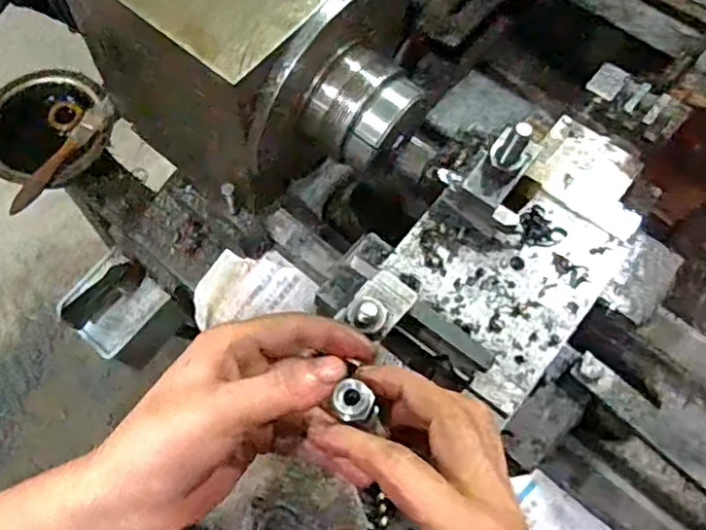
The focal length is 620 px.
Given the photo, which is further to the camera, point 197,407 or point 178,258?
point 178,258

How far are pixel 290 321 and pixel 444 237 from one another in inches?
5.76

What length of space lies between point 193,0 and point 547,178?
0.931 ft

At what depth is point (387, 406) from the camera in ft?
0.97

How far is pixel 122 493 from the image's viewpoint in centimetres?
25.3

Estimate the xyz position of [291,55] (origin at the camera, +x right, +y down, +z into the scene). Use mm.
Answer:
(-36, -120, 349)

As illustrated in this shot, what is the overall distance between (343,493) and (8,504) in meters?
0.18

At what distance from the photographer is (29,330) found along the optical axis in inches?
53.15

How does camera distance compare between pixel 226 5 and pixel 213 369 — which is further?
pixel 226 5

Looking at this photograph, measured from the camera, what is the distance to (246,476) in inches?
14.92

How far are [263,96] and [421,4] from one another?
1.114 feet

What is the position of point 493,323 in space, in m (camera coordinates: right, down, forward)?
(0.082, 0.034, 0.394)

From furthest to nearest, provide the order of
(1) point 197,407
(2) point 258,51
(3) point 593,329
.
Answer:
(3) point 593,329 → (2) point 258,51 → (1) point 197,407

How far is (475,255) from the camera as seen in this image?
407mm

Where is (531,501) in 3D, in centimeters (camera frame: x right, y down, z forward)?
(13.3, 18.0, 51.7)

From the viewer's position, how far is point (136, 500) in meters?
0.26

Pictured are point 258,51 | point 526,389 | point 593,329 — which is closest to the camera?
point 258,51

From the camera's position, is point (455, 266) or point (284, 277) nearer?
point (455, 266)

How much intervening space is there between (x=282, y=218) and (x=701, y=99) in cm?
33.6

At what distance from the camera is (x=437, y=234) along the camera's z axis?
0.41 metres

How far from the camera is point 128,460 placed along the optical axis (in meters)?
0.25

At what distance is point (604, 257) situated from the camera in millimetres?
417

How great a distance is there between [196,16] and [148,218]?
319mm
